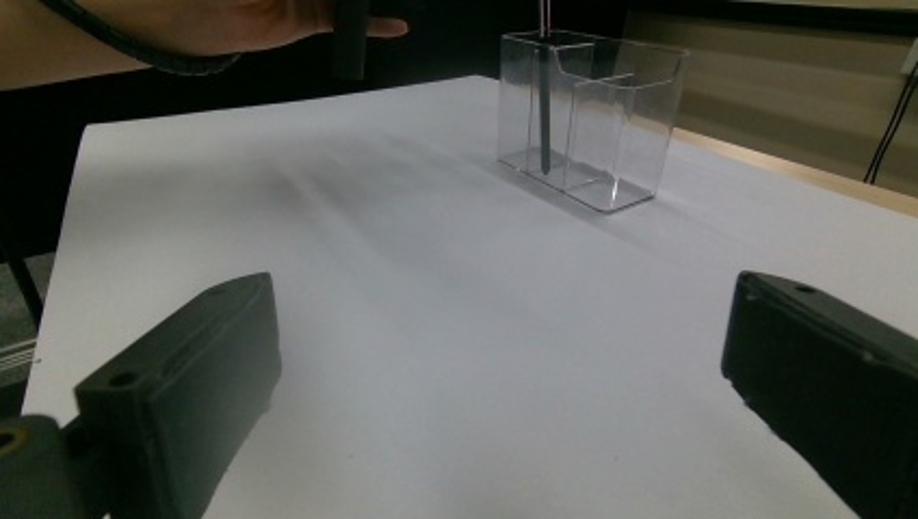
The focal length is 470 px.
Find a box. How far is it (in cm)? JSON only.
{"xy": [589, 113], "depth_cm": 30.2}
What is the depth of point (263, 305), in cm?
7.9
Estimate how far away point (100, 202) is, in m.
0.34
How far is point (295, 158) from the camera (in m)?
0.42
